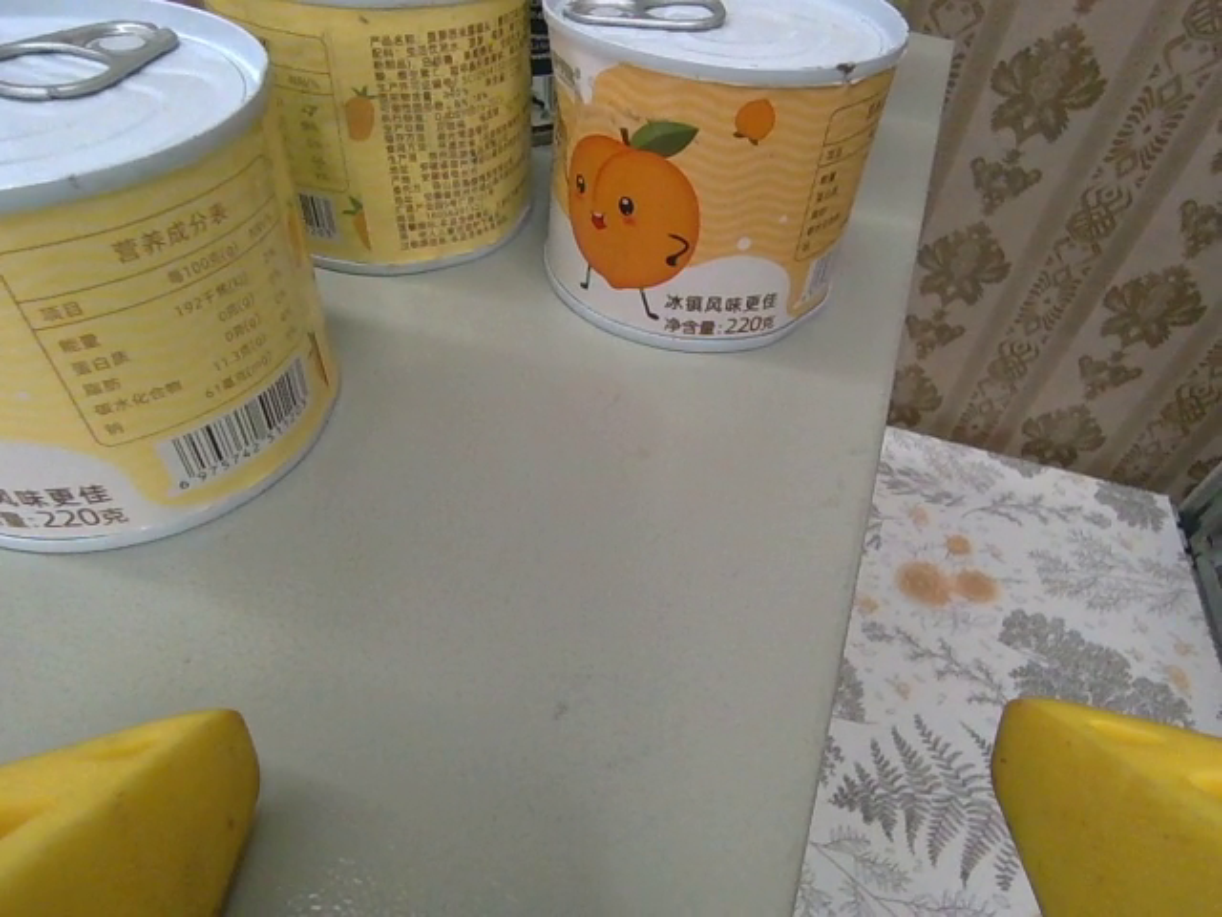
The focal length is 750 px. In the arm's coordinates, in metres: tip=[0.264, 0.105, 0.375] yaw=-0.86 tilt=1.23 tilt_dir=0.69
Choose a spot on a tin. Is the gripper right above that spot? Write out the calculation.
Tin: pixel (718, 123)
Where the gripper would land: (619, 785)
Offset right in the picture ≈ 0.016 m
Offset up in the picture ≈ 0.096 m
Picture right, in the arm's axes = (cos(yaw), sin(yaw)) = (cos(-0.86), sin(-0.86)) = (0.652, -0.758)
Picture up, in the arm's axes = (-sin(yaw), cos(yaw)) = (0.758, 0.652)
Move = offset right · picture right + offset up · picture up = 0.016 · (0.652, -0.758) + 0.096 · (0.758, 0.652) = (0.083, 0.050) m
Target = tip + move = (0.264, 0.105) + (0.083, 0.050) = (0.347, 0.155) m
Distance to move = √(0.083² + 0.050²) = 0.097 m
Lined up (within 0.02 m)? 0.097 ≥ 0.02, so no
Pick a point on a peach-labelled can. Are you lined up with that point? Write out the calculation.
Peach-labelled can: pixel (401, 94)
Where the gripper would land: (619, 785)
Offset right in the picture ≈ -0.048 m
Offset up in the picture ≈ 0.124 m
Picture right, in the arm's axes = (cos(yaw), sin(yaw)) = (cos(-0.86), sin(-0.86)) = (0.652, -0.758)
Picture up, in the arm's axes = (-sin(yaw), cos(yaw)) = (0.758, 0.652)
Move = offset right · picture right + offset up · picture up = -0.048 · (0.652, -0.758) + 0.124 · (0.758, 0.652) = (0.063, 0.117) m
Target = tip + move = (0.264, 0.105) + (0.063, 0.117) = (0.327, 0.222) m
Distance to move = √(0.063² + 0.117²) = 0.133 m
Lined up (within 0.02 m)? 0.133 ≥ 0.02, so no
